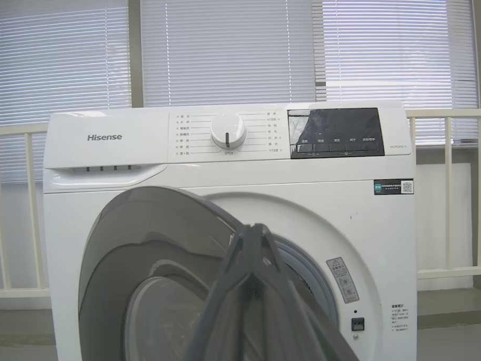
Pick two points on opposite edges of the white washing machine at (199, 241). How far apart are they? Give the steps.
True size ≈ 55.5 cm
Edge pixels: (46, 241), (415, 241)
Apparent size = 415 − 46 = 369 px
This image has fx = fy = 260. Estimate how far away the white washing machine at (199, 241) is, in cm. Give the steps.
Distance = focal length × true size ÷ apparent size = 260 × 55.5 ÷ 369 = 39.1 cm
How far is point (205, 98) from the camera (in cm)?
120.4
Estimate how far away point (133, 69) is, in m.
1.180
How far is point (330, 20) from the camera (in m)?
1.195
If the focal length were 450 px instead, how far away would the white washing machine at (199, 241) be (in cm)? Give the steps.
Distance = focal length × true size ÷ apparent size = 450 × 55.5 ÷ 369 = 67.7 cm
